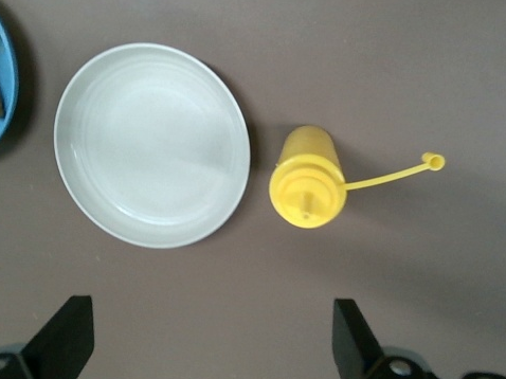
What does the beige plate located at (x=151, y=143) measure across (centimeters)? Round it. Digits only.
20
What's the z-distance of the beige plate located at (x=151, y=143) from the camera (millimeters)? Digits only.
410
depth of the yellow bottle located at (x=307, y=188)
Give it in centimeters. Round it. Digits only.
24
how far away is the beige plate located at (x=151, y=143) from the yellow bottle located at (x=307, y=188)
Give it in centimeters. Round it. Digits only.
22
